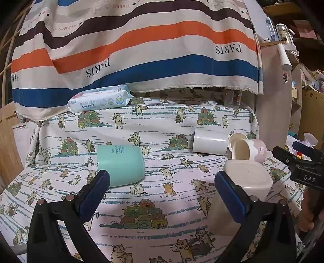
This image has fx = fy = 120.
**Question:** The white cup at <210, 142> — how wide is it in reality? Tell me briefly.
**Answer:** Roughly 3.0 inches.

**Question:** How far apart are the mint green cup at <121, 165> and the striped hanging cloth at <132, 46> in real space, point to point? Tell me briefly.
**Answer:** About 15.1 inches.

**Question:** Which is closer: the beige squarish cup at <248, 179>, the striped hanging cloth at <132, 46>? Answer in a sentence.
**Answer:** The closer one is the beige squarish cup.

